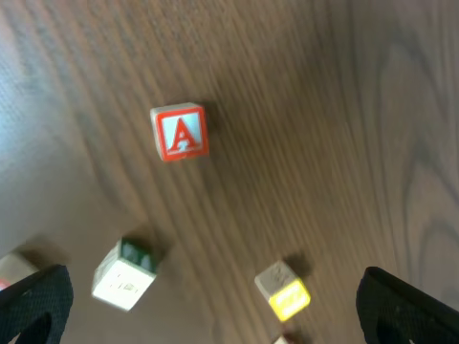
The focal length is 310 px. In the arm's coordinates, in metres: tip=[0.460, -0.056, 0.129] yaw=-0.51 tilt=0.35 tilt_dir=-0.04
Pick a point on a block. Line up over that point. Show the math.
Block: pixel (178, 119)
Where the gripper would land: (150, 164)
Error right in the image ≈ 0.014 m
Error up in the image ≈ 0.036 m
Image right, in the arm's axes = (cos(yaw), sin(yaw)) = (cos(-0.51), sin(-0.51)) = (0.873, -0.488)
Image up, in the arm's axes = (-sin(yaw), cos(yaw)) = (0.488, 0.873)
Move = error right * image right + error up * image up = 0.014 * (0.873, -0.488) + 0.036 * (0.488, 0.873) = (0.030, 0.025) m
Target = tip + move = (0.460, -0.056) + (0.030, 0.025) = (0.490, -0.031) m
Length of the move = sqrt(0.030^2 + 0.025^2) = 0.039 m
Lined up to begin with (within 0.02 m)? 0.039 >= 0.02, so no
